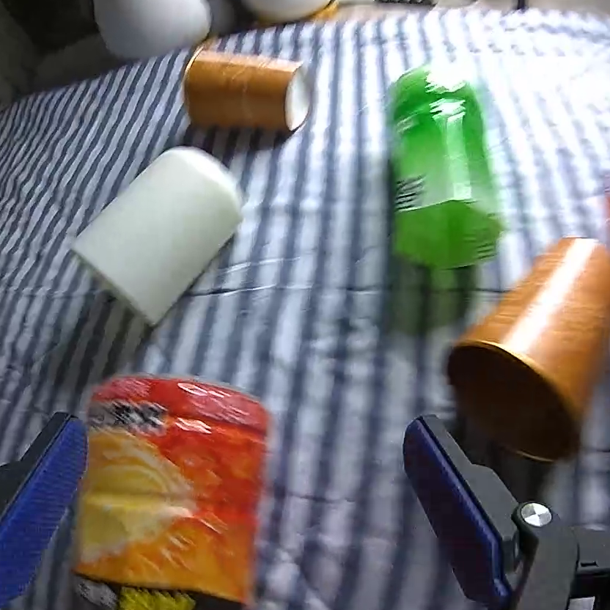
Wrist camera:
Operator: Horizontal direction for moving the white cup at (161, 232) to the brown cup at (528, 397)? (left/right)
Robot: right
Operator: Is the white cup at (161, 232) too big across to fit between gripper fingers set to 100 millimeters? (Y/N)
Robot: N.
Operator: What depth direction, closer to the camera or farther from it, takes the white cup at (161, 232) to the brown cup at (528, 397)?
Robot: closer
